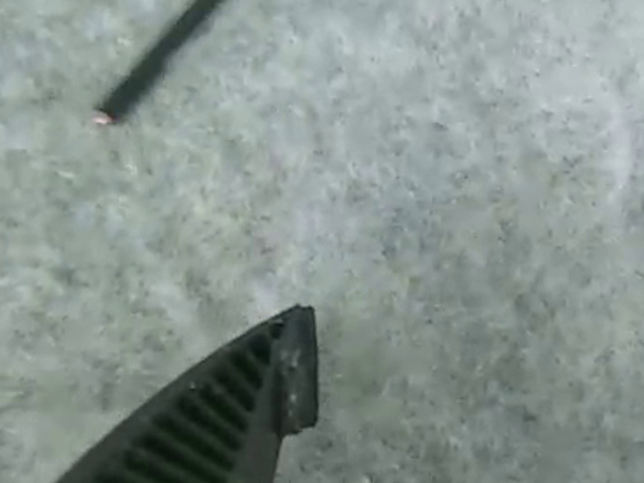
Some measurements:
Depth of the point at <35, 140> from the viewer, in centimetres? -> About 13.9cm
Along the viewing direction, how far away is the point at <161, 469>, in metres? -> About 0.095m
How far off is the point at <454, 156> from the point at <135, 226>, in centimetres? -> About 6.6cm
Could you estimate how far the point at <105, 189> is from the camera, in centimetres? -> About 14.2cm
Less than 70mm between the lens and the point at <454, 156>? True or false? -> False
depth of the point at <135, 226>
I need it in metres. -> About 0.143m
